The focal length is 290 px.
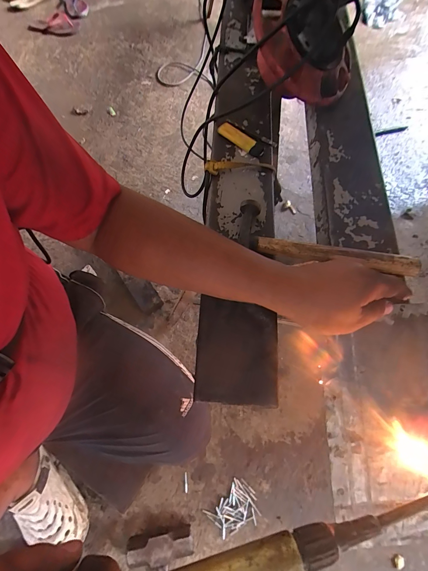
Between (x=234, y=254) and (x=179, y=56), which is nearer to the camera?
(x=234, y=254)

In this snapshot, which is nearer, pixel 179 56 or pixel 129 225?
pixel 129 225

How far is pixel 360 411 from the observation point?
1.065 feet

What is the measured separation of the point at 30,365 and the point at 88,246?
150 mm

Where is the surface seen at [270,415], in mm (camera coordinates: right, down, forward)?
(156, 355, 788)

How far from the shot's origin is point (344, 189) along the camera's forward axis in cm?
44.2

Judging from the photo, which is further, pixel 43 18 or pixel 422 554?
pixel 43 18

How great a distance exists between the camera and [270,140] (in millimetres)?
465

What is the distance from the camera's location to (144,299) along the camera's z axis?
0.861 m

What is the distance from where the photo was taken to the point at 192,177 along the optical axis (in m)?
1.052

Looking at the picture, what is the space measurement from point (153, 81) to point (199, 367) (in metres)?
1.279

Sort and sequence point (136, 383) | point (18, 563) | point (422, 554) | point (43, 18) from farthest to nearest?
point (43, 18)
point (422, 554)
point (136, 383)
point (18, 563)

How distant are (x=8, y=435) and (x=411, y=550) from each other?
2.936ft

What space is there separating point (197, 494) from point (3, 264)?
72.9 centimetres

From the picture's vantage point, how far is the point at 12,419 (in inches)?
12.29

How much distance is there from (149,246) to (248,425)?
63.8 cm

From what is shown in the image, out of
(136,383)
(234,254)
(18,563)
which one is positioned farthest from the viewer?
(136,383)

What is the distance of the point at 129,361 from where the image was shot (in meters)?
0.492

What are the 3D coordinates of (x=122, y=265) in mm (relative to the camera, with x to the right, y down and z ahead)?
(-111, -24, 352)

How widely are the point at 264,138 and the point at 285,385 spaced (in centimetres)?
64.2

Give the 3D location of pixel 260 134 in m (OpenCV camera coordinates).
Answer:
(0.076, -0.246, 0.468)

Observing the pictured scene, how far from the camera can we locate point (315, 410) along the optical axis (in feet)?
2.580

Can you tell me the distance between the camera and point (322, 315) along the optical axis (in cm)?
29.6
